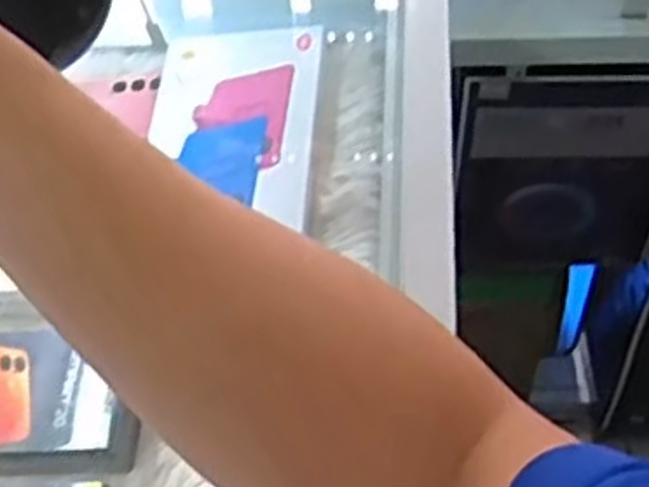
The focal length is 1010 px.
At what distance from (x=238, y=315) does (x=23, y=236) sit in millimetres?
78

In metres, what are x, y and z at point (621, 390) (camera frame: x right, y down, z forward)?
(0.430, 0.207, 1.474)

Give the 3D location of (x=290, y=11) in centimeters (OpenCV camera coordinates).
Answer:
(-3.8, -26.2, 111.5)

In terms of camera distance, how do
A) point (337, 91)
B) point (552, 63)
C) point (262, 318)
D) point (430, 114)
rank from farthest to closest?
point (552, 63)
point (337, 91)
point (430, 114)
point (262, 318)

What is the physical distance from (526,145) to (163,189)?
774 mm

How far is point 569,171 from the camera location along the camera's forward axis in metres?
1.133

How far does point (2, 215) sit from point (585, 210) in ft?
3.126

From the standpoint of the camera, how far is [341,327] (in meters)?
0.348

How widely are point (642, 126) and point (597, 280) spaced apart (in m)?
0.353

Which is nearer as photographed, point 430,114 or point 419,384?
point 419,384

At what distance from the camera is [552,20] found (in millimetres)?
1021

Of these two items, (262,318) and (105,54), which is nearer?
(262,318)

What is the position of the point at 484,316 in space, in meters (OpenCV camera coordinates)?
(0.215, 0.095, 1.368)

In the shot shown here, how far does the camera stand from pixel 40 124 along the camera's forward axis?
34.1 cm

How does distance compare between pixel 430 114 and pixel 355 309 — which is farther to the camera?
pixel 430 114

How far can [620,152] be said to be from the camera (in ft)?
3.564

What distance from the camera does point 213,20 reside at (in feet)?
3.674

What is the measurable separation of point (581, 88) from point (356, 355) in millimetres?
739

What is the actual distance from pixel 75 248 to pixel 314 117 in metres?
0.497

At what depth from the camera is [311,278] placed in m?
0.354

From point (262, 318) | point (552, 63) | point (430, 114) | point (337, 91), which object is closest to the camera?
point (262, 318)

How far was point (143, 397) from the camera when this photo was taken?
0.360 m

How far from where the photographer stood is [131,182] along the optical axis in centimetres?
35.0
